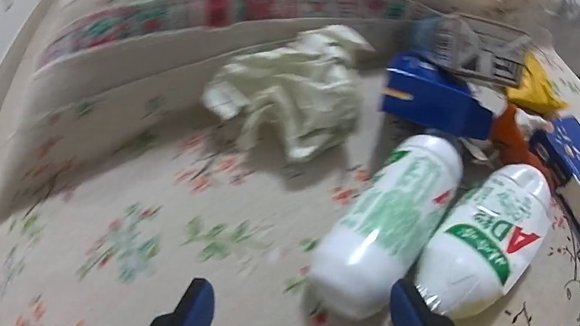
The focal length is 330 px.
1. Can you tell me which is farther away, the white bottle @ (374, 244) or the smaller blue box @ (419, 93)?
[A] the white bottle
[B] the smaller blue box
B
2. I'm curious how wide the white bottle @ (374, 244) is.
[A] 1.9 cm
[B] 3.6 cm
B
